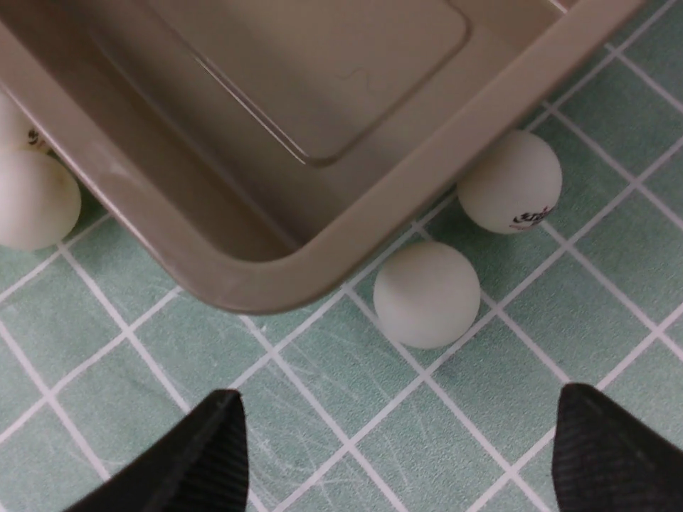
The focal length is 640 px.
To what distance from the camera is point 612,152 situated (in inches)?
8.35

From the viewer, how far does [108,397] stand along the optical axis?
215 mm

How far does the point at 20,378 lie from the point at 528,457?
167 mm

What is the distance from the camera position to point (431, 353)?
20.3 centimetres

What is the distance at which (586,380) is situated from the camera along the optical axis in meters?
0.194

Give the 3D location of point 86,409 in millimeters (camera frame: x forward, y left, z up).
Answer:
(215, 83, -50)

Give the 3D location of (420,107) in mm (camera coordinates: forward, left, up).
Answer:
(232, -29, 54)

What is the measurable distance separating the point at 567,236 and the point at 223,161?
0.123 meters

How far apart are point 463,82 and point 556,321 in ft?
0.303

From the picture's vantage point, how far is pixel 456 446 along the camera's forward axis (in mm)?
194

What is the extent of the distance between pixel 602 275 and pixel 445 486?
0.270 feet

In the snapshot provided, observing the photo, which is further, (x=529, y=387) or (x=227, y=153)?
(x=227, y=153)

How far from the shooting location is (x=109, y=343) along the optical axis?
220 millimetres

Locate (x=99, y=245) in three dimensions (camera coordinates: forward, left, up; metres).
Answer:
(0.231, 0.084, 0.004)

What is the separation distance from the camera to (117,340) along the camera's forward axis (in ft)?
0.722

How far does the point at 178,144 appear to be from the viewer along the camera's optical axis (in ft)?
0.768

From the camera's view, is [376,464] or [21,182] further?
[21,182]

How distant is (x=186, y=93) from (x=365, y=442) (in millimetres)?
143

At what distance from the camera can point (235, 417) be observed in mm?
111

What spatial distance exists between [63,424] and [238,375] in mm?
59
